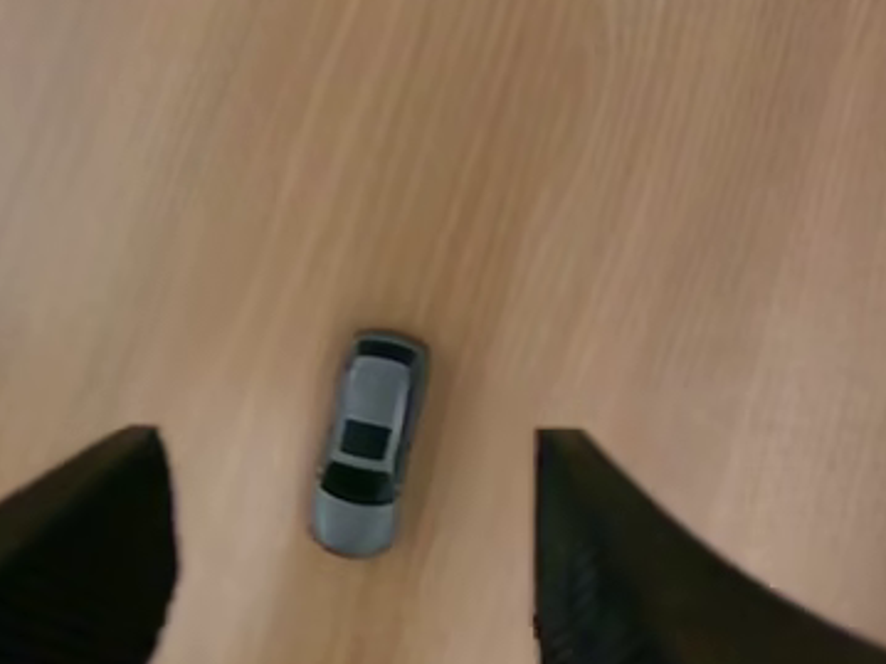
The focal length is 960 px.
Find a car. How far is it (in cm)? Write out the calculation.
Location: (381, 396)
Edge pixels: (346, 553), (392, 334)
Span in pixels = sqrt((392 - 346)**2 + (553 - 334)**2) = 224 px
Physical span ~ 6.7 cm
Depth = focal length * physical span / span in pixels = 960 * 6.7 / 224 = 28.7 cm
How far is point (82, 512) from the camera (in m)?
0.100
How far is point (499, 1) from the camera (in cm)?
31.9
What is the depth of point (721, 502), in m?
0.308
